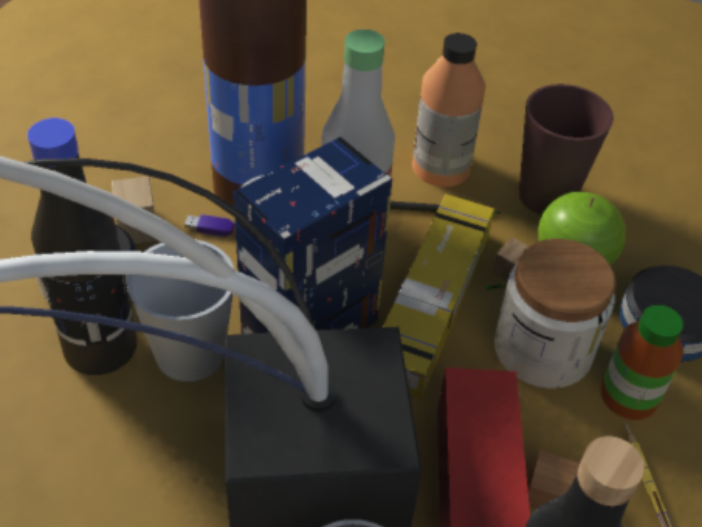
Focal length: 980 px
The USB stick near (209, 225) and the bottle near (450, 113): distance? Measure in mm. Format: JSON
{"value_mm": 243}
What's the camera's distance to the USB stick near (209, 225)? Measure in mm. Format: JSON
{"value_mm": 898}
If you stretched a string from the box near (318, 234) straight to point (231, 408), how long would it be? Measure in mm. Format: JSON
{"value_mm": 138}
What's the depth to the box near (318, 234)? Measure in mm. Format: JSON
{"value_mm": 697}
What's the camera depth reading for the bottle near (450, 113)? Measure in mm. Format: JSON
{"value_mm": 891}
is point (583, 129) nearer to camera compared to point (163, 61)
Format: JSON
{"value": true}
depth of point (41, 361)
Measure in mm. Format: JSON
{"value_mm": 800}
